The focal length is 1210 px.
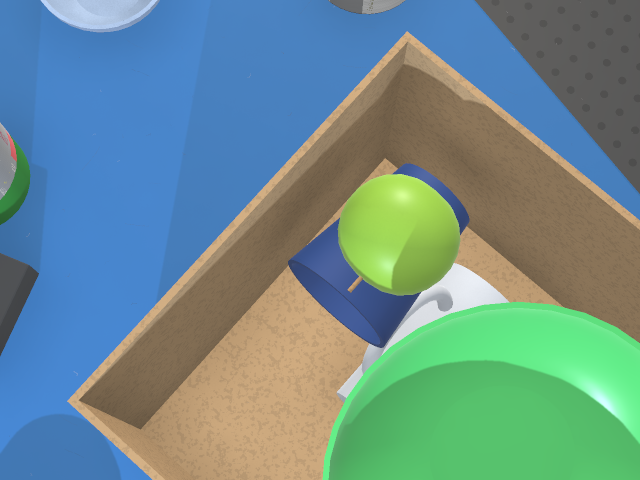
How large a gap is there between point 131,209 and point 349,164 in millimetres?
178

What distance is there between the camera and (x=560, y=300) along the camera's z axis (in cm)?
82.3

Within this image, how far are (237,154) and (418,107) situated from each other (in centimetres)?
18.4

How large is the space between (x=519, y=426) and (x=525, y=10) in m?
1.350

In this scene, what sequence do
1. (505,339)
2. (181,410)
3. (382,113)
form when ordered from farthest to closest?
(181,410), (382,113), (505,339)

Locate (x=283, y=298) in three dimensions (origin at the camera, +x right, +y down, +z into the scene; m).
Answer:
(-0.025, 0.040, 0.831)

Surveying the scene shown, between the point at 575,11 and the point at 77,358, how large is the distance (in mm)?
1288

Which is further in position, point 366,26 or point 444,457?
point 366,26

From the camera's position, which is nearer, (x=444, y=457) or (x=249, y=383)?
(x=444, y=457)

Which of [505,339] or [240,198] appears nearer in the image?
[505,339]

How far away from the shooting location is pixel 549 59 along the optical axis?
6.162 feet

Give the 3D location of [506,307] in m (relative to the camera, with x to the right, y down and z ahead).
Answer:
(0.090, 0.033, 0.584)

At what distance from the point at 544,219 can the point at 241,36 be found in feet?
0.931

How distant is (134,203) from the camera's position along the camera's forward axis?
849 mm

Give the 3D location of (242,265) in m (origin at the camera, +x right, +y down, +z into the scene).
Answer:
(-0.045, 0.015, 0.702)

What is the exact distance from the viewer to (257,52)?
34.39 inches

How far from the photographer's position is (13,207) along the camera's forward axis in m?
0.837

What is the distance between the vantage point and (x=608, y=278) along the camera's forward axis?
2.347ft

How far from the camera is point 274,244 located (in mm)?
738

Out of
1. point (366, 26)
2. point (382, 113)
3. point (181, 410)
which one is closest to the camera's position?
point (382, 113)

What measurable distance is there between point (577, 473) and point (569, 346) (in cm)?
7.6

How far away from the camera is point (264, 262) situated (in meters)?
0.753

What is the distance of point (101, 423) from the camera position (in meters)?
0.597
